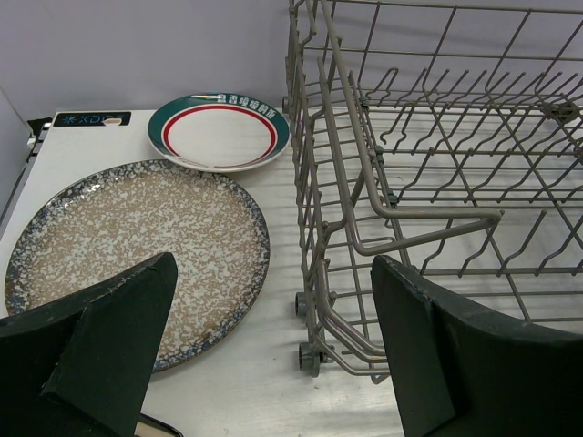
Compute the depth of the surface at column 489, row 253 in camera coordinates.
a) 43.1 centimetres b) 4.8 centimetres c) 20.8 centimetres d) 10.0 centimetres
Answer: a
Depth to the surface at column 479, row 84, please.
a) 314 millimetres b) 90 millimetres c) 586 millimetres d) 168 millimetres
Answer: c
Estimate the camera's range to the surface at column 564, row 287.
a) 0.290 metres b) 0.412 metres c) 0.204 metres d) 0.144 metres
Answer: b
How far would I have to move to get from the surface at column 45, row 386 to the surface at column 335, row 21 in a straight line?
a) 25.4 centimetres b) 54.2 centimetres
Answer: b
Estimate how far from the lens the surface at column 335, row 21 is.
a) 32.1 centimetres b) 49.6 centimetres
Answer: b
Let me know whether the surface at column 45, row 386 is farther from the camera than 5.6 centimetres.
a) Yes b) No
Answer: a
